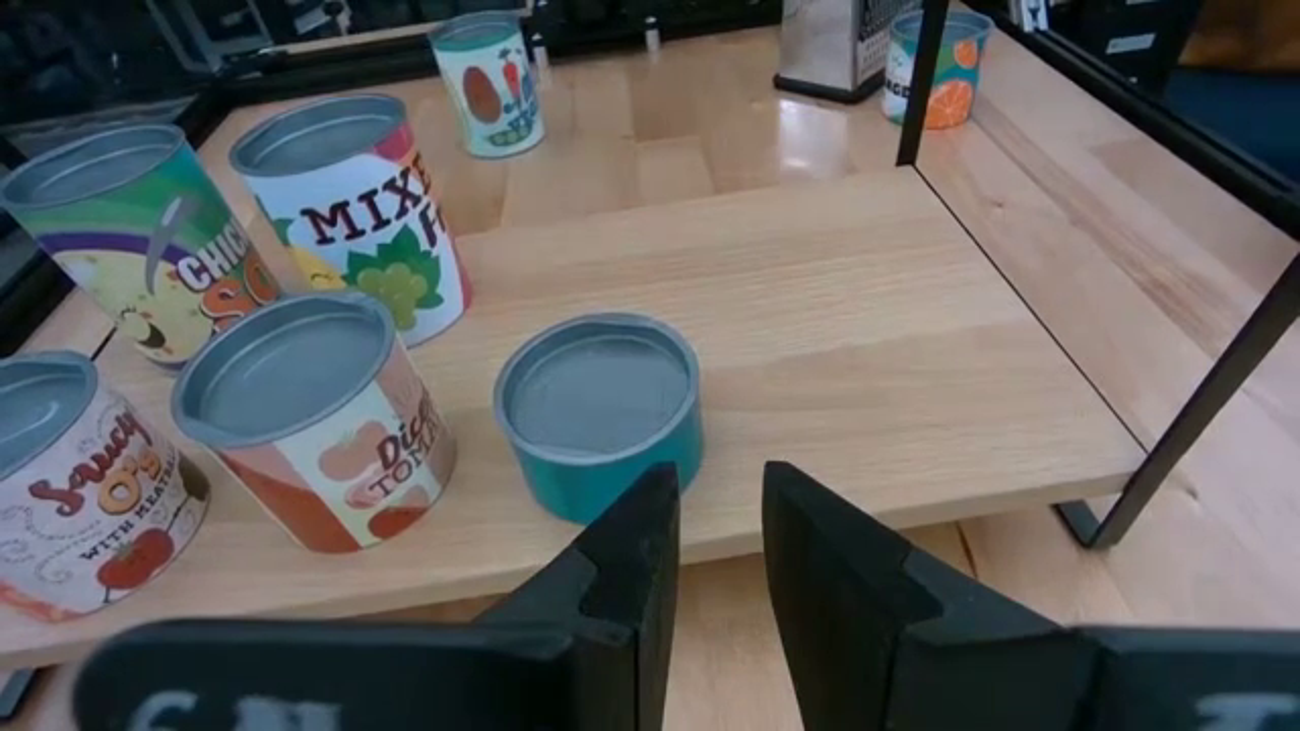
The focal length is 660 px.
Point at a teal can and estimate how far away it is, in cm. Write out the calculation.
Position in the image: (600, 415)
Opposite edges: (512, 446), (698, 376)
Apparent size = sqrt((698 - 512)**2 + (446 - 376)**2) = 199 px
True size ~ 6.0 cm
Distance from the camera = focal length * true size / apparent size = 660 * 6.0 / 199 = 19.9 cm
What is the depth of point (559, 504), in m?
0.201
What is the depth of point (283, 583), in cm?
20.3
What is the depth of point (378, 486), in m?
0.197
